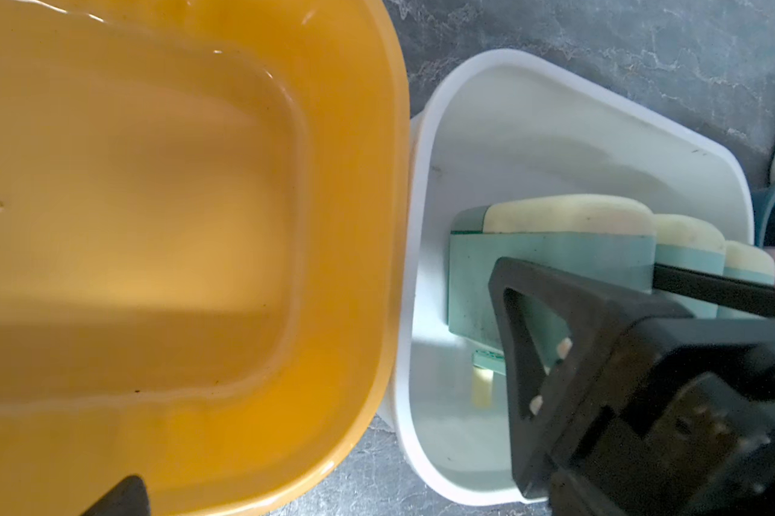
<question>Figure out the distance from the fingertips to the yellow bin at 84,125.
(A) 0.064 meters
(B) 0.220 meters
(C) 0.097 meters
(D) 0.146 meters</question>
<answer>D</answer>
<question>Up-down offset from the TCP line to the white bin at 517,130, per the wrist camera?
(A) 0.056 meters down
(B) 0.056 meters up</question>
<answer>B</answer>
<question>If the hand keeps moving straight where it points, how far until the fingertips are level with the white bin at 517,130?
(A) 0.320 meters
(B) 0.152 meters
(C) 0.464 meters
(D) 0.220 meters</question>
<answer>B</answer>
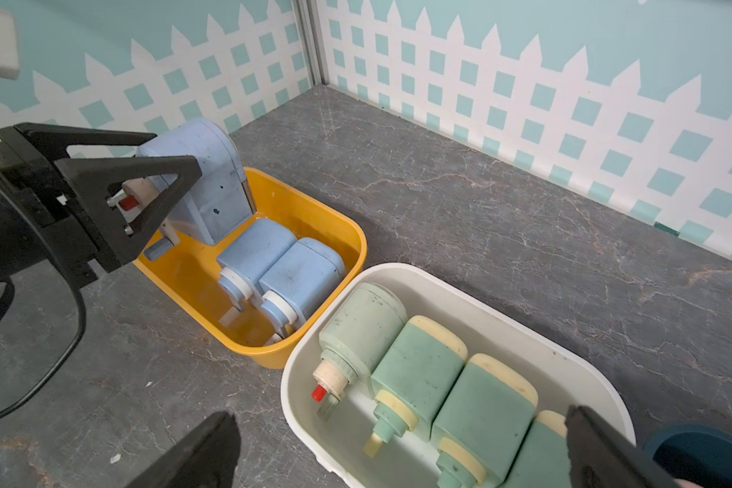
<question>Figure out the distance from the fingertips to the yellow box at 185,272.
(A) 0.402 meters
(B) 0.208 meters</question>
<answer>A</answer>
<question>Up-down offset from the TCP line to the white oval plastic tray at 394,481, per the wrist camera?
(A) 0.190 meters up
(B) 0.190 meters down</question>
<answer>B</answer>
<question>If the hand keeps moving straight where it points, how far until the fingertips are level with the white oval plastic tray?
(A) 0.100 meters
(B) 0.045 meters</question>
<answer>A</answer>
